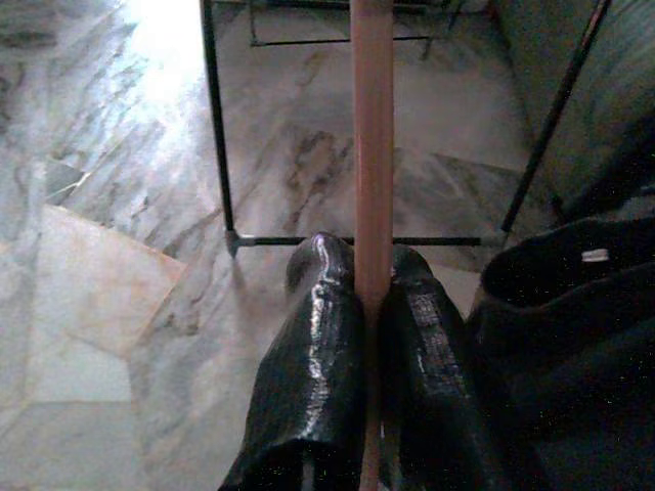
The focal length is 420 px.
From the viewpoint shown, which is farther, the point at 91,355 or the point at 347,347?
the point at 91,355

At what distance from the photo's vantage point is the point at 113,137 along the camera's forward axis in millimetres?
938

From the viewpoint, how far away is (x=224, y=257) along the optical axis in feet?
2.714

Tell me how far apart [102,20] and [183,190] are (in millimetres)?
601

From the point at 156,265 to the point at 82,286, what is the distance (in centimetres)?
13.7

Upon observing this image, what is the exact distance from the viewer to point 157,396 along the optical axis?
70.3cm

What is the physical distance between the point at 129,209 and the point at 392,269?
2.929ft

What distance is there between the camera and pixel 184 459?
0.664 meters

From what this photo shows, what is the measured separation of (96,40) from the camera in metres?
1.071

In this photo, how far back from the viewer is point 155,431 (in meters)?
0.680

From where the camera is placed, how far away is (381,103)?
0.229ft

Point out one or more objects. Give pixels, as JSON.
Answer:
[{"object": "thin pink plastic hanger", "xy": [373, 122]}]

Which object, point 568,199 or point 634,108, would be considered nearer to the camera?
point 634,108

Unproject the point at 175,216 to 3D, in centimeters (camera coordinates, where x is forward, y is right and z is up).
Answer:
(86.1, -31.3, 5.4)

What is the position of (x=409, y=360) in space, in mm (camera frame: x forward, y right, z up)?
(62, 12, -18)

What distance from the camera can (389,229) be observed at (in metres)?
0.075

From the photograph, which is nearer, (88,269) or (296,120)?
(88,269)

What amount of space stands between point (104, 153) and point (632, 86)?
99.0cm
